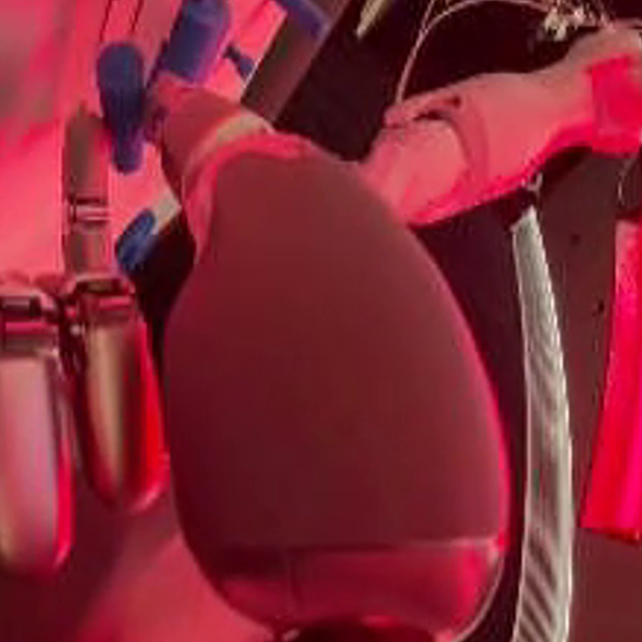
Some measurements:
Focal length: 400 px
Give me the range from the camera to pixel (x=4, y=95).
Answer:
8.5 cm
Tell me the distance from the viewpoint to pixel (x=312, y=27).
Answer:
23.1 cm
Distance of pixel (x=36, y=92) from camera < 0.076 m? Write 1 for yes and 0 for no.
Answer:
0
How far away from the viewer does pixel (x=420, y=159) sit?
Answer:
39.5 cm
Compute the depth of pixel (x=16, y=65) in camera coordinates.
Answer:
8.2 cm
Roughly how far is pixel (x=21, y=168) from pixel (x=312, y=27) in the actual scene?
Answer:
19.3 cm
